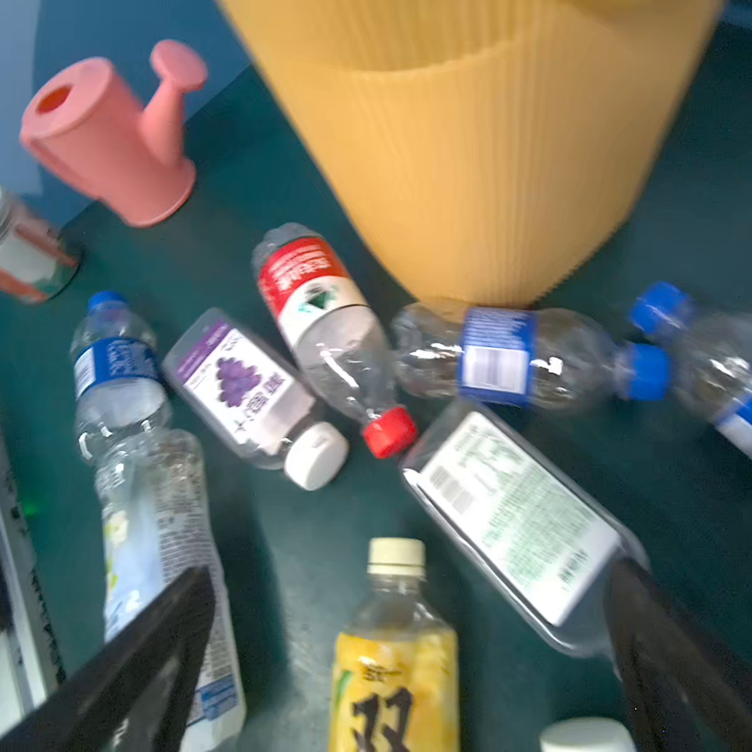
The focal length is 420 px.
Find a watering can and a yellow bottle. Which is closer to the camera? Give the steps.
Watering can: at (109, 145), depth ≈ 38.5 cm
Yellow bottle: at (398, 646), depth ≈ 20.4 cm
Comparison: 20.4 < 38.5
Closer to the camera: yellow bottle
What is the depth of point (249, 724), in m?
0.250
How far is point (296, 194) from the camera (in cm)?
43.0
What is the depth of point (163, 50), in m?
0.353
